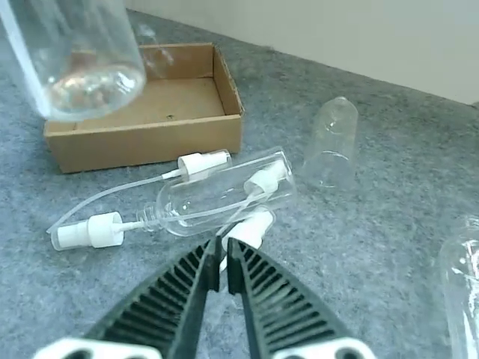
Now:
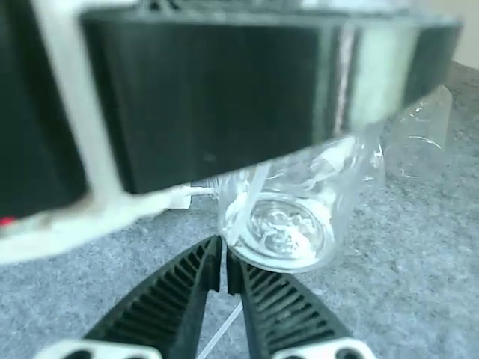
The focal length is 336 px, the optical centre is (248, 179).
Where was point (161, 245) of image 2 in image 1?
[95, 285]
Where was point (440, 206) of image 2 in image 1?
[356, 210]
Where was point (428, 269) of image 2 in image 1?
[348, 269]
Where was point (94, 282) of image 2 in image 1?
[26, 332]
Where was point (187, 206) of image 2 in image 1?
[120, 243]
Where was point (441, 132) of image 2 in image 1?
[351, 143]
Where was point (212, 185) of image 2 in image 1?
[142, 219]
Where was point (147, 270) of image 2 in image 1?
[82, 312]
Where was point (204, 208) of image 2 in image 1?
[138, 241]
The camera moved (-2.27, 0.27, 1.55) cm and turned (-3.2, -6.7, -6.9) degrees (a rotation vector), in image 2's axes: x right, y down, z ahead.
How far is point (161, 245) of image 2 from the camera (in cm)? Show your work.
Same point in image 1: (95, 285)
Lens distortion: small
With the camera's turn undone = (95, 285) rotated by (3.2, 6.7, 6.9) degrees = (132, 245)
Parallax in x = 132 - 161 = -29 px
Pixels from centre = 132 - 248 = -116 px
Depth = (focal length * move right - pixels from centre * move ahead) / parallax = (336 * (-2.27) - (-116) * 1.55) / (-29) = (-762.72 - (-179.8)) / (-29) = -582.92 / (-29) = 20.1 cm
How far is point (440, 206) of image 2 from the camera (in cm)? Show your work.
Same point in image 1: (356, 210)
Lens distortion: small
With the camera's turn undone = (356, 210) rotated by (3.2, 6.7, 6.9) degrees = (397, 208)
Parallax in x = 397 - 440 = -43 px
Pixels from centre = 397 - 248 = 149 px
Depth = (focal length * move right - pixels from centre * move ahead) / parallax = (336 * (-2.27) - 149 * 1.55) / (-43) = (-762.72 - 230.95) / (-43) = -993.67 / (-43) = 23.1 cm
